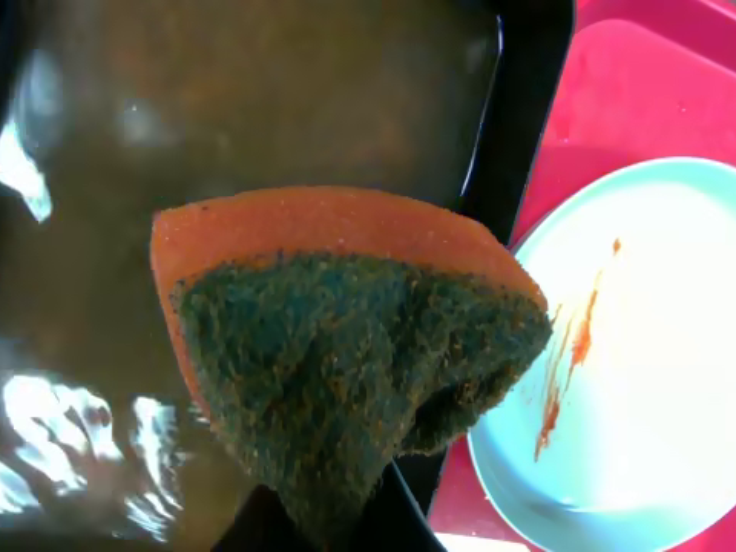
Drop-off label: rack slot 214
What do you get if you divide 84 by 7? 84 divided by 7 is 12.
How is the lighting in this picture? Bright, with strong glare in places
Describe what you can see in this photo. An orange sponge with a dark green, rough scouring side is held at the bottom of the view by dark gripper tips. Behind it is a dark container that looks to hold murky brownish water with bright reflections. To the right, a pale plate with a reddish-orange smear sits on a pinkish-red tray.
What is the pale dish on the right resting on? It is resting on a pinkish-red tray.
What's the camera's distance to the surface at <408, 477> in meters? 0.196
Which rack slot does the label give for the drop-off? The label gives rack slot 214.
